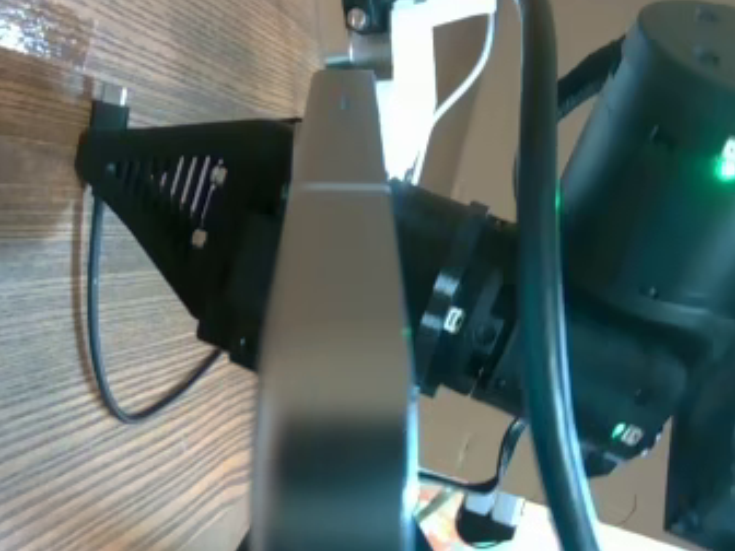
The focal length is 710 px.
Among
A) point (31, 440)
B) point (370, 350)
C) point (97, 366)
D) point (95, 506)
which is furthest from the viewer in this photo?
point (95, 506)

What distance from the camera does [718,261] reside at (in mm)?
171

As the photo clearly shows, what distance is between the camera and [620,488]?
36.04 inches

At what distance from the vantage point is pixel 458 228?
20.4 cm

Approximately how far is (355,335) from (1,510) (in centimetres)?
25.1

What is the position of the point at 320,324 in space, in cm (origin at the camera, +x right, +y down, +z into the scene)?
(-0.4, 0.4, 6.2)

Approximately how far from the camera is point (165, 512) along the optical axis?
0.388 meters

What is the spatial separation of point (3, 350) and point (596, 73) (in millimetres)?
204

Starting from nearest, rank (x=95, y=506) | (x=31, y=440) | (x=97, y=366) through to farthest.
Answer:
(x=31, y=440), (x=97, y=366), (x=95, y=506)

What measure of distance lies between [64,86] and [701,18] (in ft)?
0.620

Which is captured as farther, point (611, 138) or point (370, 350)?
point (611, 138)

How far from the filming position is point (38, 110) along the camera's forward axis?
22.3cm

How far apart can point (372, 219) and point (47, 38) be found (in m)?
0.186

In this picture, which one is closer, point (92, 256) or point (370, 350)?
point (370, 350)

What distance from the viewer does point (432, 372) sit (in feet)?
0.690

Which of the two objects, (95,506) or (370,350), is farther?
(95,506)

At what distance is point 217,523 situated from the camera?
1.546 ft

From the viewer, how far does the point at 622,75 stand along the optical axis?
0.553 ft

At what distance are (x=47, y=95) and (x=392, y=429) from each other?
211 millimetres

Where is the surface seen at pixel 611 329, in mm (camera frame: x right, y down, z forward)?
(65, 15, 194)

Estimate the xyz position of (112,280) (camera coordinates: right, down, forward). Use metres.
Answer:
(-0.105, 0.002, 0.286)

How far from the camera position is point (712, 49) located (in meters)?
0.161
